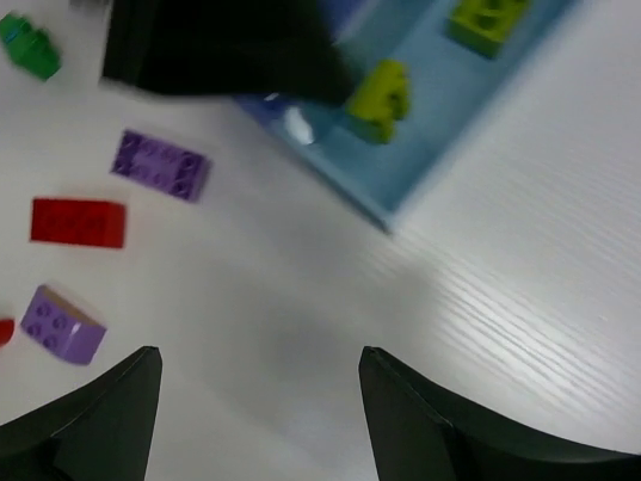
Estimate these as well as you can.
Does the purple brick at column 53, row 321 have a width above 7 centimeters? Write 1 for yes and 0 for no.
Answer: 0
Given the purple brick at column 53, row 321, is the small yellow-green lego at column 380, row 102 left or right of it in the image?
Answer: Right
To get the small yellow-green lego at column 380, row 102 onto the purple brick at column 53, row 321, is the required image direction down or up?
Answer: Down
